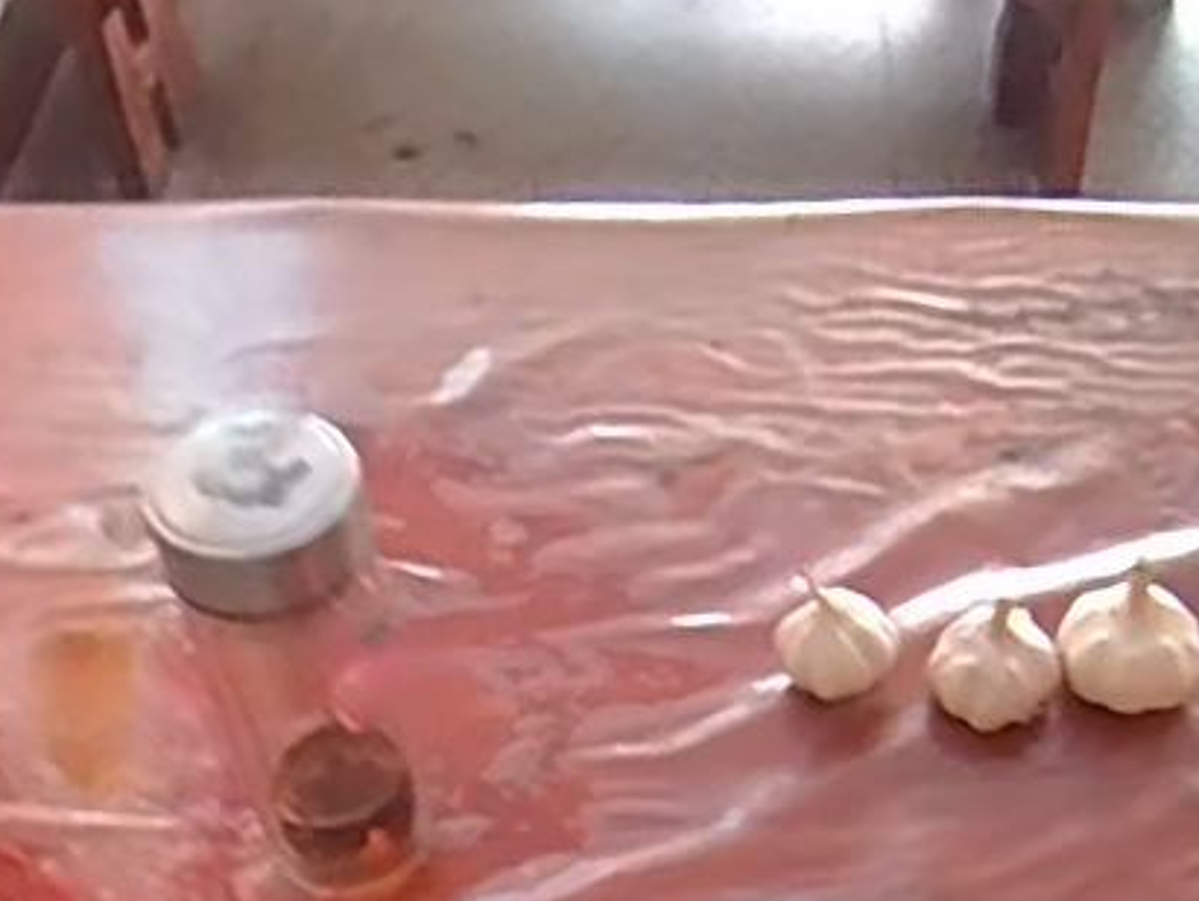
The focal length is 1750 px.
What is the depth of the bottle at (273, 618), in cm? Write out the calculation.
Opposite edges: (238, 409), (321, 893)
True size ≈ 17.3 cm
Size in the image = sqrt((321 - 238)^2 + (893 - 409)^2) = 491 px
Distance from the camera = focal length * true size / size in the image = 1750 * 17.3 / 491 = 61.7 cm
